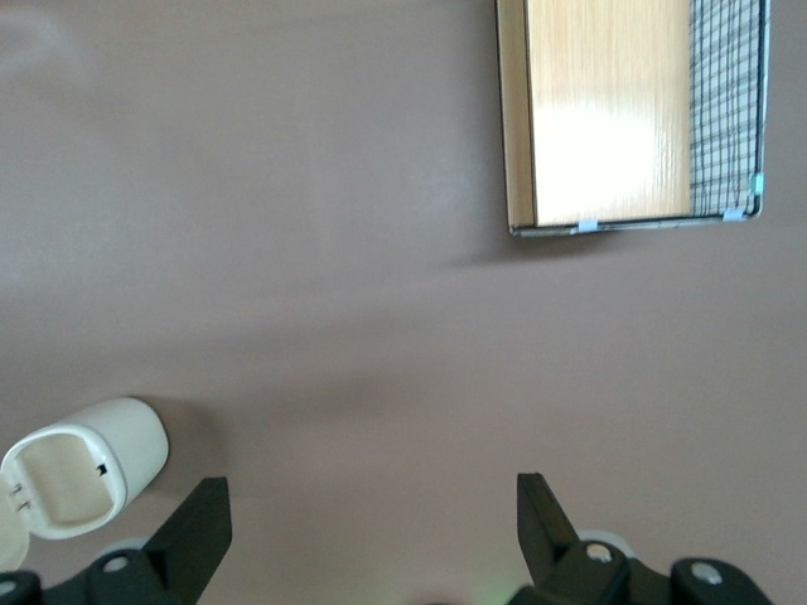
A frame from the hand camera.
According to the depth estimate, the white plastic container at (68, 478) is 23.2 in from the camera.
